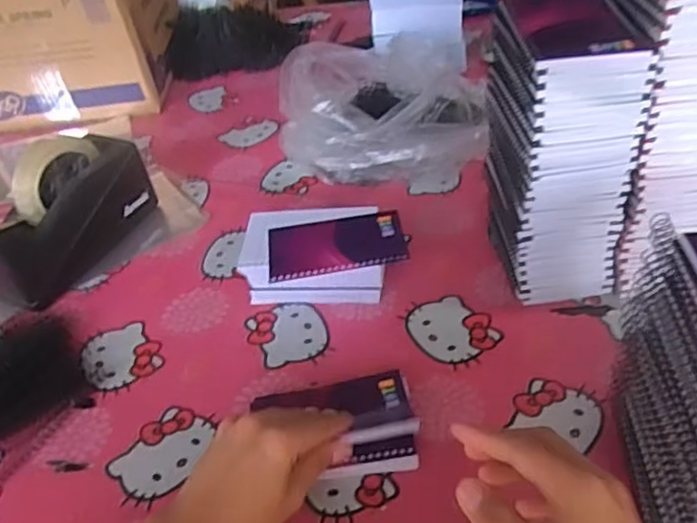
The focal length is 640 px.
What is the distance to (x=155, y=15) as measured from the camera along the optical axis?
1049mm

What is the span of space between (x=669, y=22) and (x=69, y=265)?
24.64 inches

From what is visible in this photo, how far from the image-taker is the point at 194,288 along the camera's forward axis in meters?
0.69

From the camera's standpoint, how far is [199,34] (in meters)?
1.11

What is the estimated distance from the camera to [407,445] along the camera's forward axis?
50.2 cm

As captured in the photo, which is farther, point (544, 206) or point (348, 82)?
point (348, 82)

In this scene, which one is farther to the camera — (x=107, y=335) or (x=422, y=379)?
(x=107, y=335)

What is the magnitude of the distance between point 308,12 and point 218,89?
0.32 meters

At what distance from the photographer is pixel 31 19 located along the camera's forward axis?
92.8cm

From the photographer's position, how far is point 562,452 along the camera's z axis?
0.33 m

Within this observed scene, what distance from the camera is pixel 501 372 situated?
0.56 m

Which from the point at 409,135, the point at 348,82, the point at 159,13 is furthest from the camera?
the point at 159,13

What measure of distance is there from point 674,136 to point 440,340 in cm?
26.7

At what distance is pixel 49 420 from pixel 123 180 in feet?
0.98

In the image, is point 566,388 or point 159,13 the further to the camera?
point 159,13

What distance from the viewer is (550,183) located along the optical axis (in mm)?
510

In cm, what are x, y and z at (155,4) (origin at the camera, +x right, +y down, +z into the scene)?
(-31.4, -42.0, 106.1)

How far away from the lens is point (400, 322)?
61.7 centimetres

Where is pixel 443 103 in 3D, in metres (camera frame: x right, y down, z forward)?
(0.119, -0.197, 0.791)

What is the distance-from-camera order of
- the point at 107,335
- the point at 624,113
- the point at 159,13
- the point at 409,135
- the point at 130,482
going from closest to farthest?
the point at 624,113
the point at 130,482
the point at 107,335
the point at 409,135
the point at 159,13

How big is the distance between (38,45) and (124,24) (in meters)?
0.14

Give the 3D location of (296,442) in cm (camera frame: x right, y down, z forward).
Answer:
(-3.6, 12.4, 44.2)

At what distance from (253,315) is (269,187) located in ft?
0.76
